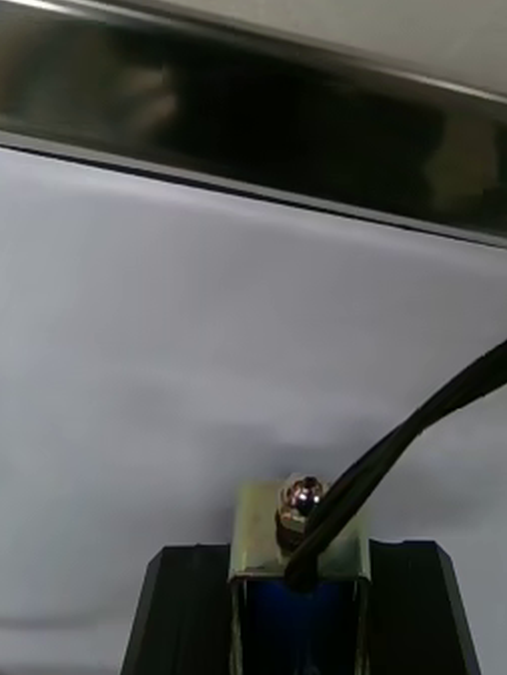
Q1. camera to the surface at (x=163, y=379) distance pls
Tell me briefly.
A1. 0.103m from the camera.

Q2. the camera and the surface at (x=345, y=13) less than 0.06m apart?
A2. no

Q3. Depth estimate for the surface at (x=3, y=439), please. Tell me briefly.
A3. It's roughly 0.107m from the lens.

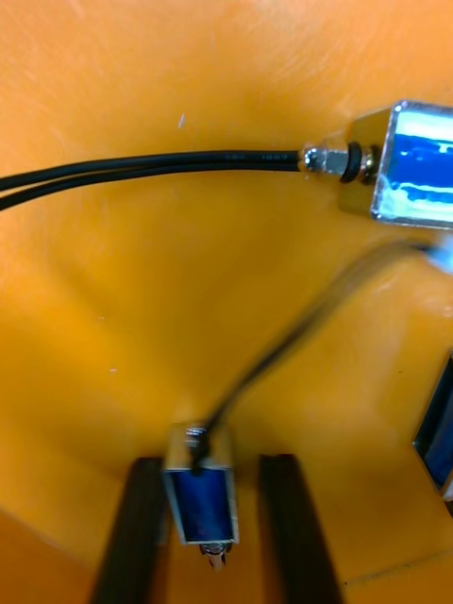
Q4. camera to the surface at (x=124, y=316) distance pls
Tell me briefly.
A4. 0.078m from the camera.

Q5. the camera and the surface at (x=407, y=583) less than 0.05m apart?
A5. no

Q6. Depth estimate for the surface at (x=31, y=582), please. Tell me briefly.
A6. It's roughly 0.108m from the lens.

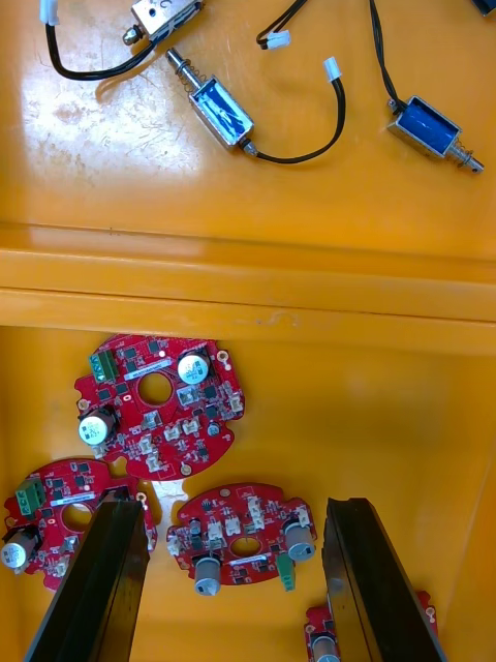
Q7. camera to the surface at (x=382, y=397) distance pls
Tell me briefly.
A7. 0.240m from the camera.

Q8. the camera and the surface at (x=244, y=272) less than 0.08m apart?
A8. no

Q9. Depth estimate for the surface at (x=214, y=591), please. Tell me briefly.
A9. It's roughly 0.244m from the lens.

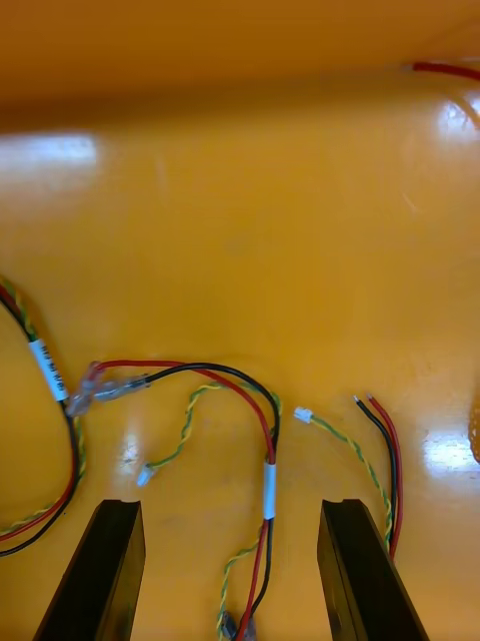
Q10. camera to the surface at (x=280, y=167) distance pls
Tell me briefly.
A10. 0.114m from the camera.

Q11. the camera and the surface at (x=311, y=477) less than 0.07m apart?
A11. no

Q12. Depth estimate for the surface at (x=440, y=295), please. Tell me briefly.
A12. It's roughly 0.124m from the lens.

